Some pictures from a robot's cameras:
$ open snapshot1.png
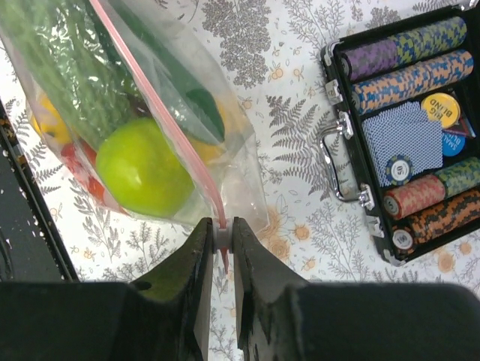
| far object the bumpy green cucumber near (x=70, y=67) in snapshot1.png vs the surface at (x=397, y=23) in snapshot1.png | surface at (x=397, y=23) in snapshot1.png |
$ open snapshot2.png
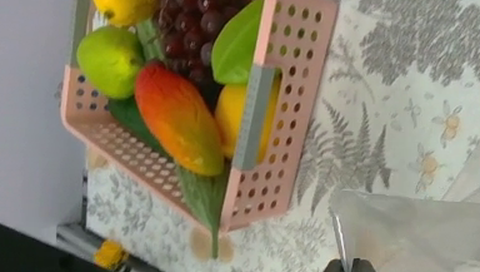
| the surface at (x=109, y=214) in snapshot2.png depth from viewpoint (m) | 0.754 |
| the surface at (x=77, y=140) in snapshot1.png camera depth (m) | 0.234 |
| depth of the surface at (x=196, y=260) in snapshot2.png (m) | 0.610 |
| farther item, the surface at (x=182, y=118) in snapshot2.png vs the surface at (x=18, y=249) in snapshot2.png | surface at (x=182, y=118) in snapshot2.png |
